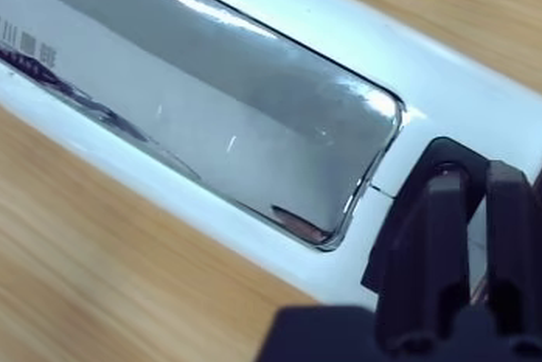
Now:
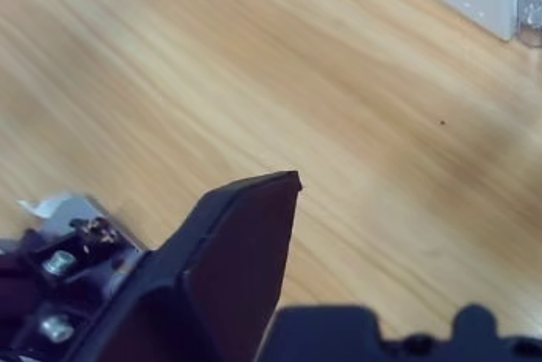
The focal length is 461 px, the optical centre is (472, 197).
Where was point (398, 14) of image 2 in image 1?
hidden
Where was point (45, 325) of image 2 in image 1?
out of view
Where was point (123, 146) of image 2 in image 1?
out of view
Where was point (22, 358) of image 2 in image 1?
out of view
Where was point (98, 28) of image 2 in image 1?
[88, 292]
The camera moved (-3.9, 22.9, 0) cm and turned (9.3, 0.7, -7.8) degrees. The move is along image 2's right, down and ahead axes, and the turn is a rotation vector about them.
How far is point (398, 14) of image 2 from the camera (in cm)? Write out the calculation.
In image 1: hidden, so can't triangulate
Depth ≈ 34.2 cm
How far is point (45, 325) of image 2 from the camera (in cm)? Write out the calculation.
In image 1: out of view, so can't triangulate
Depth ≈ 27.6 cm
